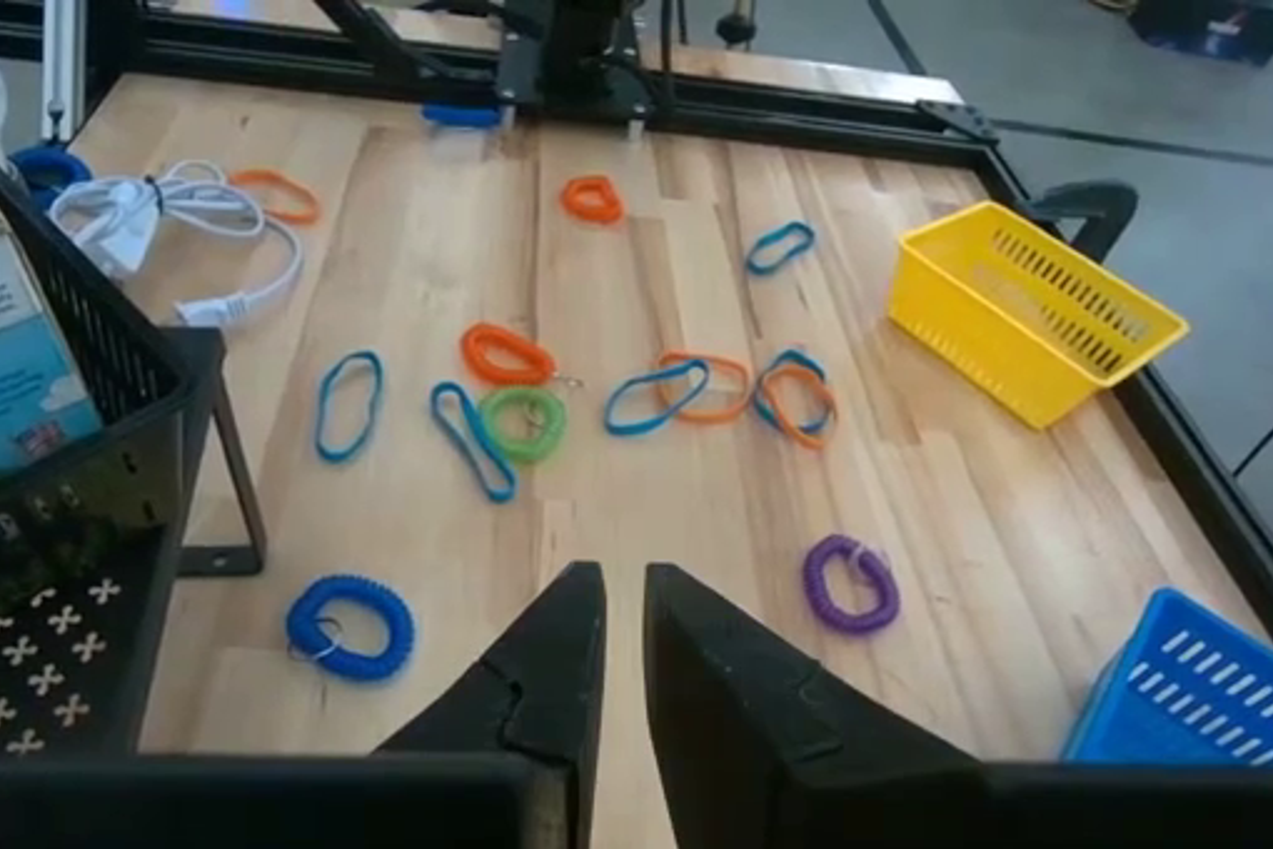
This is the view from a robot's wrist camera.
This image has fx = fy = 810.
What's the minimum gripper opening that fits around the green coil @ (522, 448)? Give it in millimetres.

approx. 44 mm

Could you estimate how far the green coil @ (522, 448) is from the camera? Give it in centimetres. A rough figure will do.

approx. 43 cm

